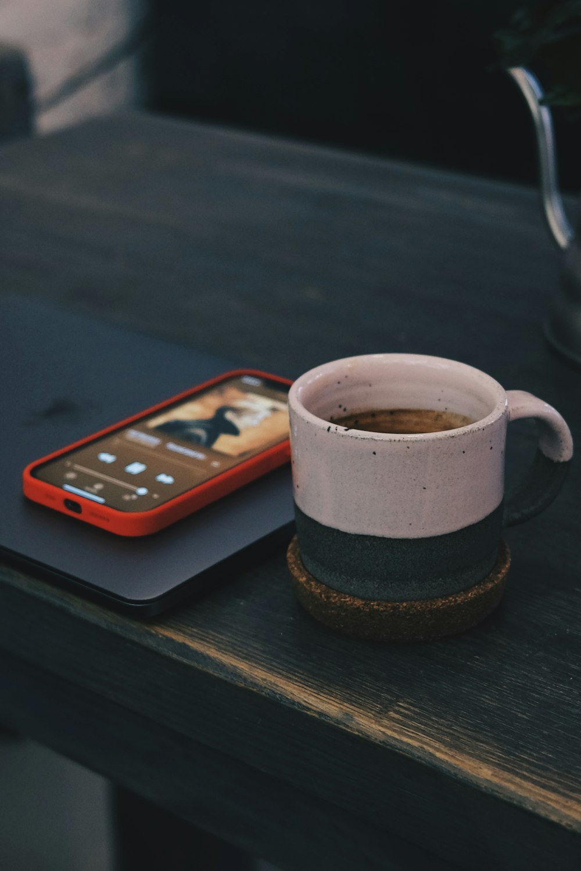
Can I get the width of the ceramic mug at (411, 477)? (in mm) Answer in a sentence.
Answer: The width across the ceramic mug at (411, 477) works out to 93 mm.
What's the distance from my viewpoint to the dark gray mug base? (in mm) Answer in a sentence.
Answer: From where the picture was taken, the dark gray mug base is about 587 mm away.
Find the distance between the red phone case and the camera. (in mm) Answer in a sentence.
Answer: The distance from the camera to the red phone case comes out to 657 mm.
